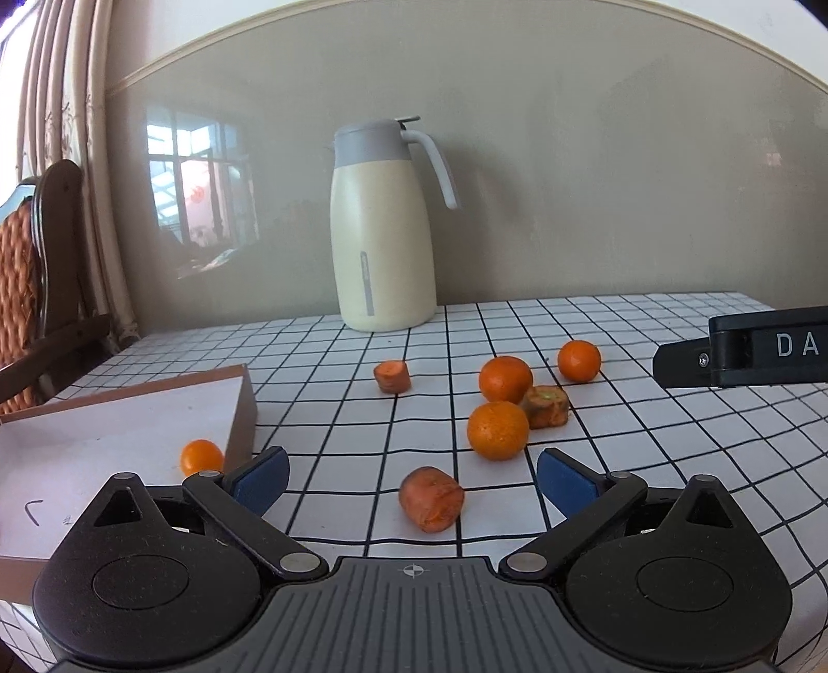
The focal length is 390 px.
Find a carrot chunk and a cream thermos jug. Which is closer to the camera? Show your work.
Carrot chunk: pixel (431, 497), depth ≈ 18.0 cm
Cream thermos jug: pixel (386, 228), depth ≈ 44.5 cm
Depths: 18.0 < 44.5
Closer: carrot chunk
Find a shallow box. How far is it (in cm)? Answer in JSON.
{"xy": [104, 440], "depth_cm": 27.3}
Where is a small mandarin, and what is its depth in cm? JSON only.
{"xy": [201, 457], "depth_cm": 21.7}
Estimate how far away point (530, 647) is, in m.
0.041
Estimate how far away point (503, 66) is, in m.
0.466
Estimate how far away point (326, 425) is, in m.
0.298
